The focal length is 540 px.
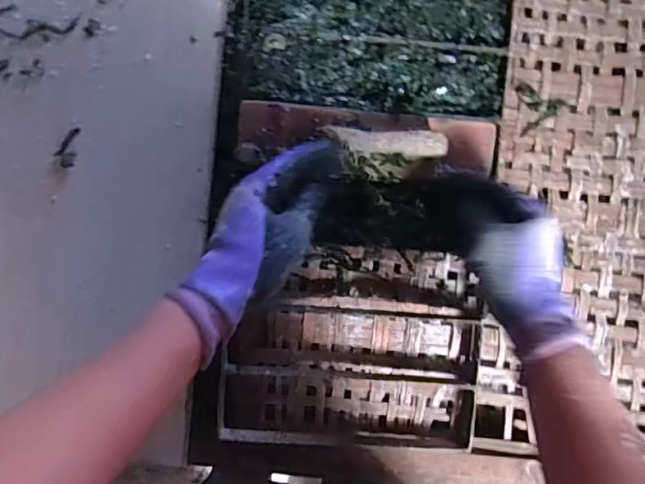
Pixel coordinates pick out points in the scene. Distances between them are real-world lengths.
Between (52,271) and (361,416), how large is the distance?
31.1 centimetres

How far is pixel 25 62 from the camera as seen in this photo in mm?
472

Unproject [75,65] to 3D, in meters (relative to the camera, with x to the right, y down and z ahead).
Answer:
(-0.215, -0.154, 0.463)

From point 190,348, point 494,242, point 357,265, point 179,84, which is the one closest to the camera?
point 190,348

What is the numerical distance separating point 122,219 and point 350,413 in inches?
10.77

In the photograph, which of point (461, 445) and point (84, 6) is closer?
point (84, 6)

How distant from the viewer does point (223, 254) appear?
1.177 ft

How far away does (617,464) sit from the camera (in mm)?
323

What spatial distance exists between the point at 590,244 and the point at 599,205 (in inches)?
1.45

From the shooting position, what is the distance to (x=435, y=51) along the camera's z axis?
46.8 cm

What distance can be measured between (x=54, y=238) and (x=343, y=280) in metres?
0.261

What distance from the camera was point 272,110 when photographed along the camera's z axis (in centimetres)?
44.9

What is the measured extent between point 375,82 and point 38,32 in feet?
0.986

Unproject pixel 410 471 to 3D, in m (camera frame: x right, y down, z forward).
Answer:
(0.082, 0.214, 0.507)

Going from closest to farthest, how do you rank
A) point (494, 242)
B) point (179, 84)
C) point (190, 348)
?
1. point (190, 348)
2. point (494, 242)
3. point (179, 84)

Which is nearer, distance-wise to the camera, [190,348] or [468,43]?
[190,348]

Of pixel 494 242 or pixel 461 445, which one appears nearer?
pixel 494 242

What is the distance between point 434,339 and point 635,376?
18.5 cm

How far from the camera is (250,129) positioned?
17.78 inches

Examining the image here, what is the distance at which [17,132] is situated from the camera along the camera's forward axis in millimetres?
474

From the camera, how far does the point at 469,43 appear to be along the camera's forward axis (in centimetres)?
47.0

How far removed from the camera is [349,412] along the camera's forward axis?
51.0 centimetres

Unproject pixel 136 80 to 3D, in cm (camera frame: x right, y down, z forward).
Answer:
(-15.9, -13.8, 45.7)
